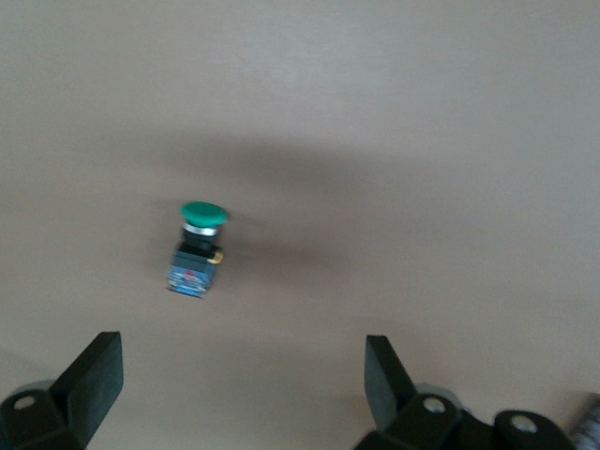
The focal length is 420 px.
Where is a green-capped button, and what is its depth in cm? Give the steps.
Position in the image: (204, 214)
Edges: (181, 214), (226, 214)
Size in the image = 226 - 181 = 45 px
Real size ≈ 3.8 cm
Depth = focal length × real size / size in the image = 420 × 3.8 / 45 = 35.5 cm
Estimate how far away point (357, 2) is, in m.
0.33
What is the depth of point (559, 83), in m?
0.33
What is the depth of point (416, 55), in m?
0.33
